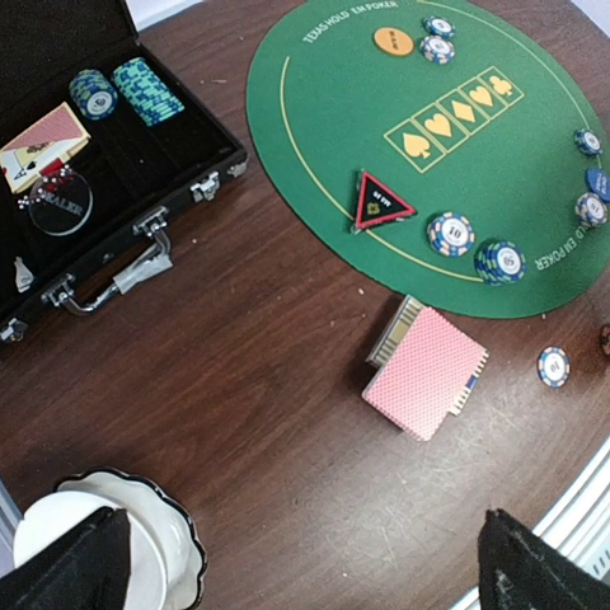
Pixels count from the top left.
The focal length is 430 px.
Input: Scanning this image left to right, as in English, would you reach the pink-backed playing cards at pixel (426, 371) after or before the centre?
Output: after
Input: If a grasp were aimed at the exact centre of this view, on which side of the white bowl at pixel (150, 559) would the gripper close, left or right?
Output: right
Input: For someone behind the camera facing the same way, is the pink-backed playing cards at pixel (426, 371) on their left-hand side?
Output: no
